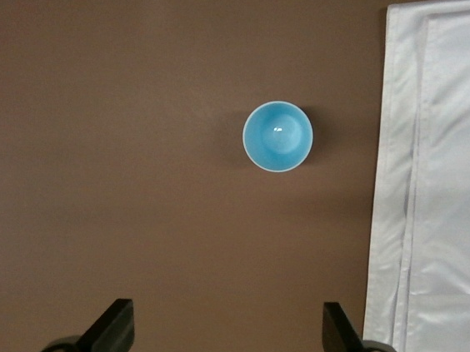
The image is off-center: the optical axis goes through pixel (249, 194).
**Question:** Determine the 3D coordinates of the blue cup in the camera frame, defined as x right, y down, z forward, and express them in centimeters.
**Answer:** (3.7, -8.4, 42.5)

